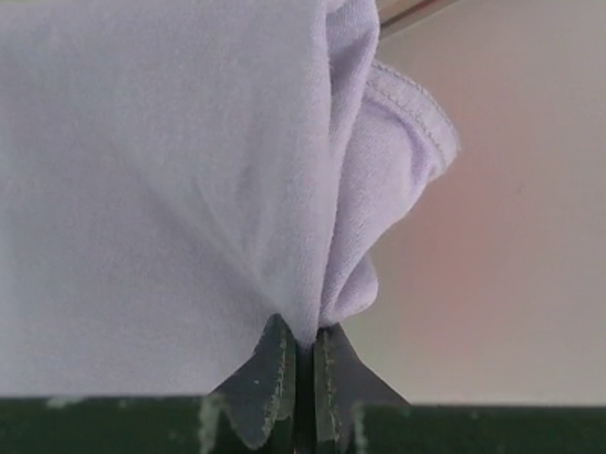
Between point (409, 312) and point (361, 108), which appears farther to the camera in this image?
point (409, 312)

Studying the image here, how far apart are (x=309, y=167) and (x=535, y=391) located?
0.218 meters

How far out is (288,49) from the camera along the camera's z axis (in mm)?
147

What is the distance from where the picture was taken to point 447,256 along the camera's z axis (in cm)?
33.6

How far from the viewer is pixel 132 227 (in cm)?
20.9

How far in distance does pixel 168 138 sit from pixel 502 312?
209 millimetres

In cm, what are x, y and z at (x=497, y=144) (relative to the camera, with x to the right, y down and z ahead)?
(10.2, -4.3, 29.9)

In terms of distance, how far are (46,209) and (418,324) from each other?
0.230m

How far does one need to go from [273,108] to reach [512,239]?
0.627 ft

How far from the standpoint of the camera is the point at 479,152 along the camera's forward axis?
0.309m

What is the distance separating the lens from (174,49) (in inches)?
6.81

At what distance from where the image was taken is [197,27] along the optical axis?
0.547 ft

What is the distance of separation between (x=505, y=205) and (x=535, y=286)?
0.045 meters

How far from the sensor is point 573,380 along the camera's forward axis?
0.279 m

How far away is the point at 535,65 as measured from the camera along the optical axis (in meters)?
0.275

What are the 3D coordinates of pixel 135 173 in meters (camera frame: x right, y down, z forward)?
(-0.058, -0.019, 0.201)

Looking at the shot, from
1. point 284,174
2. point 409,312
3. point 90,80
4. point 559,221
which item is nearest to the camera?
point 284,174

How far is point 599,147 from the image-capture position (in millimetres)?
255

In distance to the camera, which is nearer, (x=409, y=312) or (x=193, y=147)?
(x=193, y=147)

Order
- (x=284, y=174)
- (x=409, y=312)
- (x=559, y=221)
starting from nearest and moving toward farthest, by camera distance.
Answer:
(x=284, y=174), (x=559, y=221), (x=409, y=312)

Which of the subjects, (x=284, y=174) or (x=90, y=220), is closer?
(x=284, y=174)

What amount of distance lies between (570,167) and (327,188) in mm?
169

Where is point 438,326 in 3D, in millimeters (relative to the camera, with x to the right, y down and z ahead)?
(82, 61, 349)
